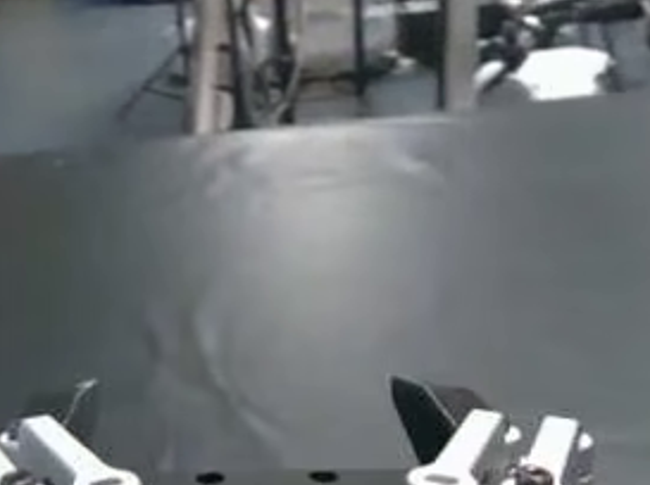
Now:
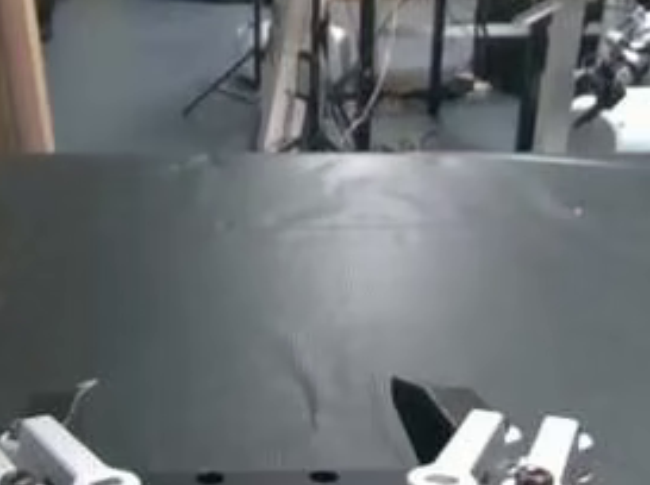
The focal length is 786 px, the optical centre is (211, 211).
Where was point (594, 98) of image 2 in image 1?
[501, 64]
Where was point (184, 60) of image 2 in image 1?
[115, 64]
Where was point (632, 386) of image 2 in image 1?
[439, 310]
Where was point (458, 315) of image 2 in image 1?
[297, 266]
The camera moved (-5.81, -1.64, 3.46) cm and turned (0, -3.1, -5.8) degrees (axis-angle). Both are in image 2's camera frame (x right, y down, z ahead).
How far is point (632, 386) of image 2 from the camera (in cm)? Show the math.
In image 1: (439, 310)
Lens distortion: small
With the camera's turn undone = (439, 310) rotated by (0, 3.1, 5.8) degrees = (474, 337)
Disparity in x = 474 - 632 = -158 px
Pixels from centre = 474 - 211 = 263 px
Depth = (focal length * move right - pixels from centre * move ahead) / disparity = (786 * (-5.81) - 263 * 3.46) / (-158) = (-4566.66 - 909.98) / (-158) = -5476.64 / (-158) = 34.7 cm
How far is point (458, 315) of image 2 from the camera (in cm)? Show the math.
In image 1: (297, 266)
Lens distortion: small
With the camera's turn undone = (297, 266) rotated by (0, 3.1, 5.8) degrees = (334, 277)
Disparity in x = 334 - 458 = -124 px
Pixels from centre = 334 - 211 = 123 px
Depth = (focal length * move right - pixels from centre * move ahead) / disparity = (786 * (-5.81) - 123 * 3.46) / (-124) = (-4566.66 - 425.58) / (-124) = -4992.24 / (-124) = 40.3 cm
